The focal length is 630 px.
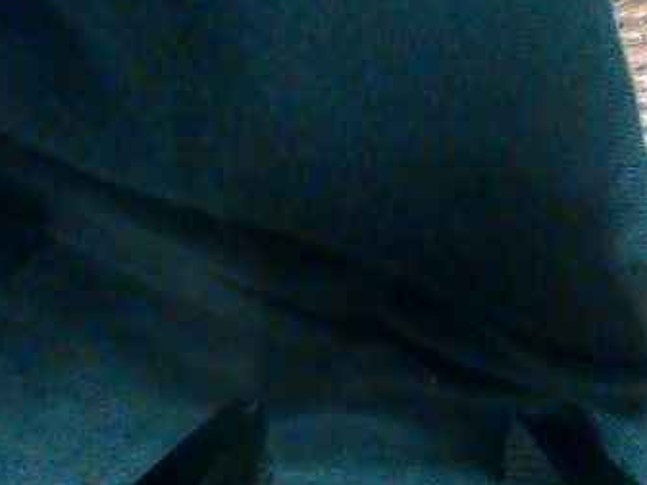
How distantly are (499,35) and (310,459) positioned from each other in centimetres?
7.5

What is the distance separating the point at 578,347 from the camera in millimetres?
88

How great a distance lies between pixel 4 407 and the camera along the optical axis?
0.125 metres

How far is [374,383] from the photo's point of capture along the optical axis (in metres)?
0.098

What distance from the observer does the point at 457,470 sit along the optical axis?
0.101 metres

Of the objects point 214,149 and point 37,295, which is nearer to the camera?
point 214,149

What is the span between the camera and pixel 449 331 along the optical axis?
0.300ft

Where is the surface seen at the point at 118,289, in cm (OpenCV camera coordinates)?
(-3.3, 0.8, 10.6)

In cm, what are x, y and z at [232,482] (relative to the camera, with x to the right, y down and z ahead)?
(-1.1, 3.1, 8.3)

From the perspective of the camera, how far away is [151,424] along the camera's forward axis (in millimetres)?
117

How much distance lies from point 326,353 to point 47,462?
0.221ft

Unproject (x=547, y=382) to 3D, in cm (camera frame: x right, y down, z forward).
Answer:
(3.3, 2.1, 9.0)

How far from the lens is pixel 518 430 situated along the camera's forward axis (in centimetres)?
9.2

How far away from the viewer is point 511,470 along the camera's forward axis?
0.326 feet

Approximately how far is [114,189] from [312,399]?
0.045 m

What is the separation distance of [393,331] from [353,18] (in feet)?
0.149

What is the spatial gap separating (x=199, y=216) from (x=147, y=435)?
1.83 inches

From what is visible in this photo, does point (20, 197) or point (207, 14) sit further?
point (20, 197)

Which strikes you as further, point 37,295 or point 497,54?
point 37,295

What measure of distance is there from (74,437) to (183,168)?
6.2 centimetres

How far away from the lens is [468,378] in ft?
0.304
